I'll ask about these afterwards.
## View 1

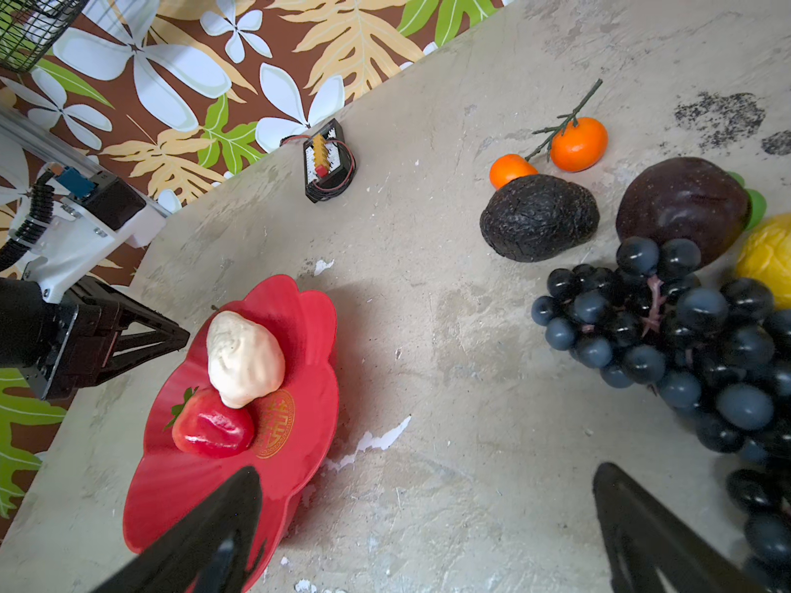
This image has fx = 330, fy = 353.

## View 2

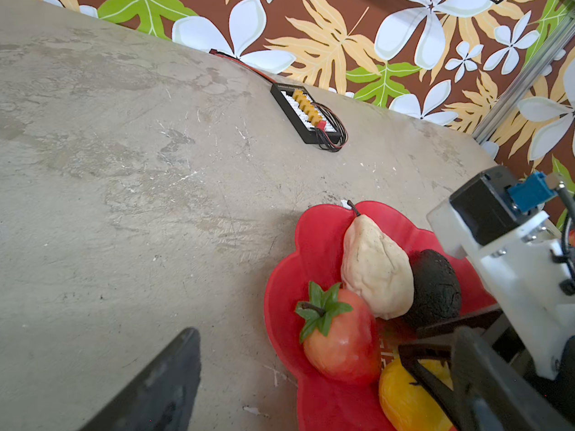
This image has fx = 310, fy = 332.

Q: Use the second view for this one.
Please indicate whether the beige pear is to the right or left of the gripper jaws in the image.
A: right
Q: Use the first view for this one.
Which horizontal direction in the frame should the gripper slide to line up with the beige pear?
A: left
